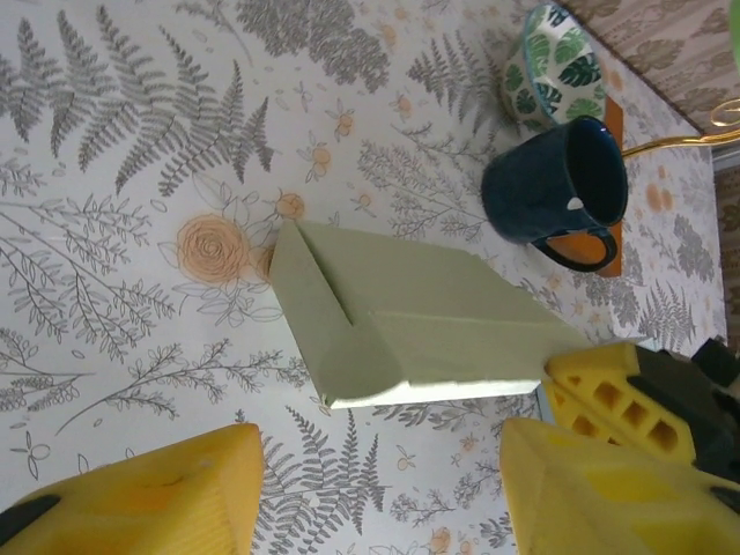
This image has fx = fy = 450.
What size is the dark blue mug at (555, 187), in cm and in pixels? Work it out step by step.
True size ≈ 11.9 cm
Edges: (532, 139), (595, 270)
Size in pixels = √((595 - 532)² + (270 - 139)²) = 145 px
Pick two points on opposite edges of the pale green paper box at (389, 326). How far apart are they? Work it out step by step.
True size ≈ 13.9 cm
Edges: (282, 307), (549, 356)
Size in pixels = √((549 - 282)² + (356 - 307)²) = 271 px
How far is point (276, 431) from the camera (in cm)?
26.2
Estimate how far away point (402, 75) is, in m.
0.359
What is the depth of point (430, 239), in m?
0.351
